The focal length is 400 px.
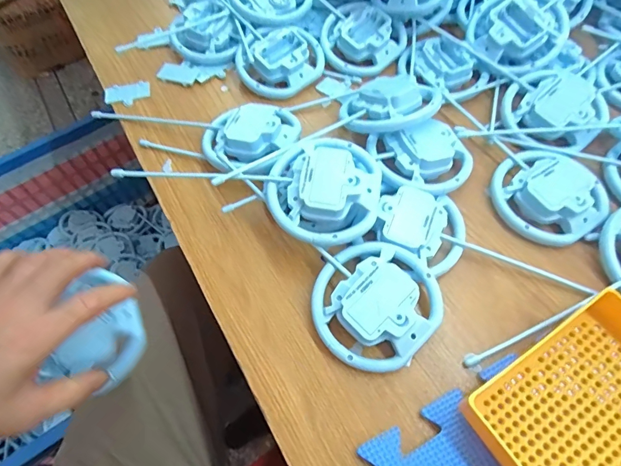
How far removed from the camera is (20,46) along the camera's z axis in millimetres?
1659

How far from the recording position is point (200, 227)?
0.391m

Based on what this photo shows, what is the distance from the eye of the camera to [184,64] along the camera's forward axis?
0.503 metres

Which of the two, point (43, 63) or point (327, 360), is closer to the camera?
point (327, 360)

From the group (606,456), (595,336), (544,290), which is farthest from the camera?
(544,290)

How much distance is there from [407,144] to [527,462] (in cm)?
27.3

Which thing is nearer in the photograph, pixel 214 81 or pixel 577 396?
pixel 577 396

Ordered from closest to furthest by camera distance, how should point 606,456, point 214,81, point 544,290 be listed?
point 606,456 < point 544,290 < point 214,81

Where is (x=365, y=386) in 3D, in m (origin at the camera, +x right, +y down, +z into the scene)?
(0.043, 0.120, 0.313)

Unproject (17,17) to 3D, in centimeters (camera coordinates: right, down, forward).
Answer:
(-115.9, -85.2, 157.5)

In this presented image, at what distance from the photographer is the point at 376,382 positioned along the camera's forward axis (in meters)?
0.314

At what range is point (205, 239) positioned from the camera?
385mm

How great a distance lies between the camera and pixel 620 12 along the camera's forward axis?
0.507 m

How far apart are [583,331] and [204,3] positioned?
55.8 centimetres

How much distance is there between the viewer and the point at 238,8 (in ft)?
1.688

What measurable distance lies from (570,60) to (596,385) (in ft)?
1.204

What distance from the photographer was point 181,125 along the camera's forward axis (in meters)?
0.451

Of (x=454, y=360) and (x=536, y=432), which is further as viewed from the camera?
(x=454, y=360)

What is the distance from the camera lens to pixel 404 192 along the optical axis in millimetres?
366

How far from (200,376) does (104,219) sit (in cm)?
80.1

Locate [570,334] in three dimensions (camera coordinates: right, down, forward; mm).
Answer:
(204, 80, 314)

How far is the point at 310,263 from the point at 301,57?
25.9 centimetres

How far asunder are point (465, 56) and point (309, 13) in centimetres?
21.1
